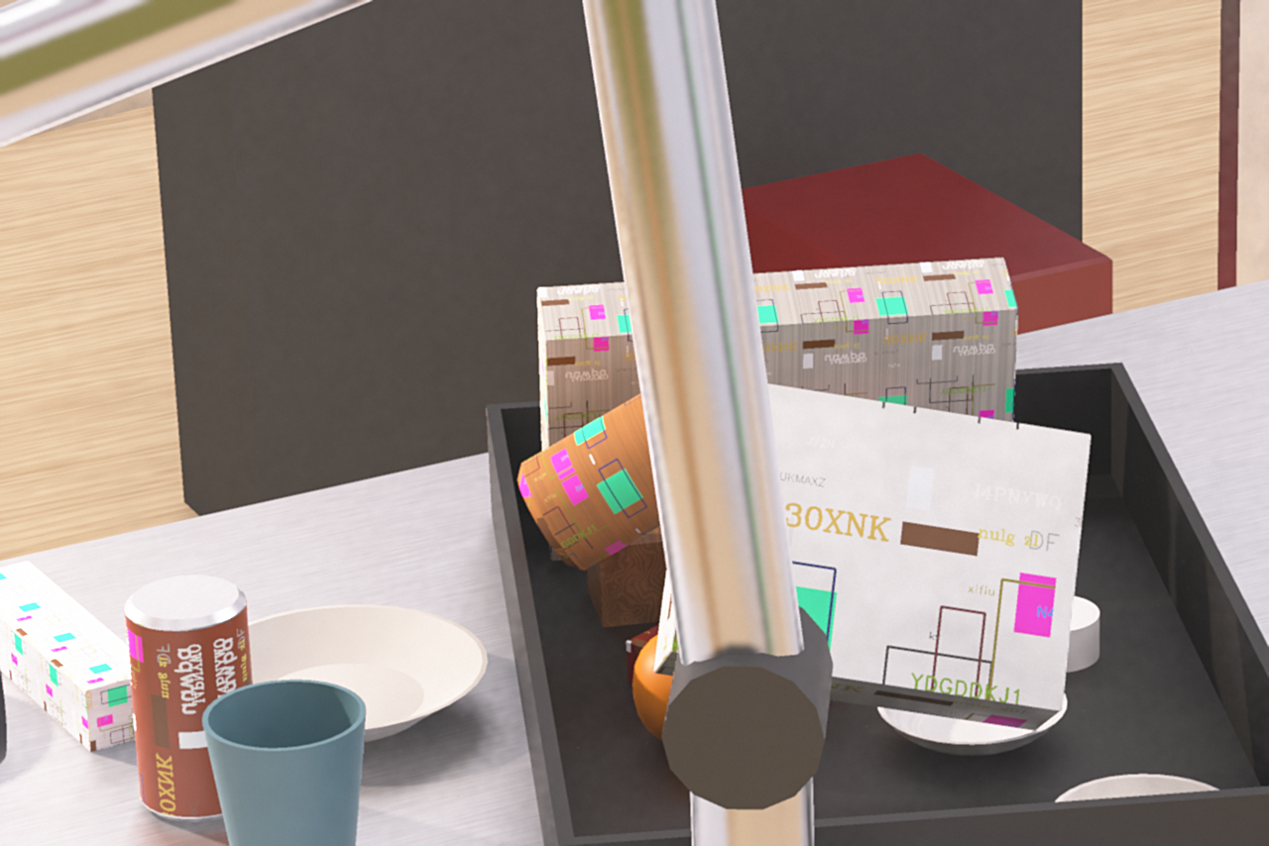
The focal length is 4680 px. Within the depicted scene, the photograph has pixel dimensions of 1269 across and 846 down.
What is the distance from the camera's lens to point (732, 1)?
4.38 meters

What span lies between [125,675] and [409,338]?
1.71m

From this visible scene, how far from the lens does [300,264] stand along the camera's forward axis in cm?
426.6

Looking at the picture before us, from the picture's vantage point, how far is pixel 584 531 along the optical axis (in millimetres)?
2695

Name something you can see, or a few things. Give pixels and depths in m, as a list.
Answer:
- can (180, 684): 2.523 m

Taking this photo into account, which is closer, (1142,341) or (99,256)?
(1142,341)

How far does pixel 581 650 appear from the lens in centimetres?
274.0

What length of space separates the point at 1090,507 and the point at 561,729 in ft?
1.43

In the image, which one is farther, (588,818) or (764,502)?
(588,818)

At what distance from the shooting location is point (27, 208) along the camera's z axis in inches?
210.64

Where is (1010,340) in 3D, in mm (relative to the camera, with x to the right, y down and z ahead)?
(224, -49, 2784)

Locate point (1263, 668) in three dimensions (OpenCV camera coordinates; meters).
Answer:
(0.338, 0.132, 2.519)

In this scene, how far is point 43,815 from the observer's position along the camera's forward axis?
8.440ft

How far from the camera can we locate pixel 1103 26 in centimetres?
584.2

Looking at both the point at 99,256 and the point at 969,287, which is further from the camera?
the point at 99,256

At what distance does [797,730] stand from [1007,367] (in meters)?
0.65

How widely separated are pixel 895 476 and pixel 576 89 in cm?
184.7

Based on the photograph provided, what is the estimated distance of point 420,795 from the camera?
2.58 m
